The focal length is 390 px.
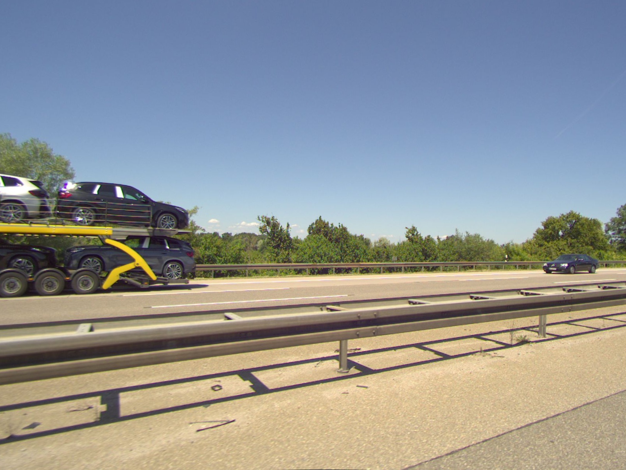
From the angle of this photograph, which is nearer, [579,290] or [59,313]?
[579,290]

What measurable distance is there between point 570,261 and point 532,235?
25.3 m

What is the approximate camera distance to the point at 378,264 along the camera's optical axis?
3033 centimetres

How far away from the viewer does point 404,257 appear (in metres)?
30.7

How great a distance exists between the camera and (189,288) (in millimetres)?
14318

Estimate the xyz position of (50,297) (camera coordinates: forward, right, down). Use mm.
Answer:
(11199, -7434, 1712)

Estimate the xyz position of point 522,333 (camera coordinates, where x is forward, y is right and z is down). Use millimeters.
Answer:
(6046, 3363, 1524)

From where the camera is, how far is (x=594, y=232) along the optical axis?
5165 centimetres

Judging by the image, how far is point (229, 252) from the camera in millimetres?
16039

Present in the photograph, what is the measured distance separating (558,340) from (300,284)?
411 inches

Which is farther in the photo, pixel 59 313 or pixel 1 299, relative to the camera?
pixel 1 299

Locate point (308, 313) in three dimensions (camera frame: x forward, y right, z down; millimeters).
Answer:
(3867, -43, 757)

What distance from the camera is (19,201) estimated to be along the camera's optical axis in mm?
12526

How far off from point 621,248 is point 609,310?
57830 mm

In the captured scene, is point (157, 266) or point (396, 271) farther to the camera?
point (396, 271)

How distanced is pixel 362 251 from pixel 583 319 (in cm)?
2136

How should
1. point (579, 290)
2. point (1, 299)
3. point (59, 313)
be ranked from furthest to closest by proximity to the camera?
1. point (1, 299)
2. point (59, 313)
3. point (579, 290)

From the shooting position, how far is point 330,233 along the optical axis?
28.0m

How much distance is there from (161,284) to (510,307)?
13847 millimetres

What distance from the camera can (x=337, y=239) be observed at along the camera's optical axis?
2813 centimetres

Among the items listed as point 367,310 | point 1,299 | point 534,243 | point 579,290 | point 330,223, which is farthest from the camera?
point 534,243

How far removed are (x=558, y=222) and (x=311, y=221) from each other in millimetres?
37243

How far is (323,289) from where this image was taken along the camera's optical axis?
13.3 m
